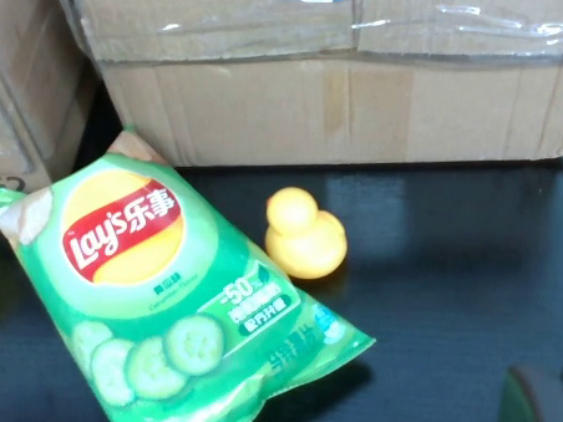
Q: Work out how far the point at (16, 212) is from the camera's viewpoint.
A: 406 mm
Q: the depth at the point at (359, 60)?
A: 418 mm
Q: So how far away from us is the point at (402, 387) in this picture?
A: 397 mm
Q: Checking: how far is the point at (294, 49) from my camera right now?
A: 410 mm
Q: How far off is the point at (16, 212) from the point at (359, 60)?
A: 204 mm
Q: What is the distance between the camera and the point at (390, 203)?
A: 473 mm
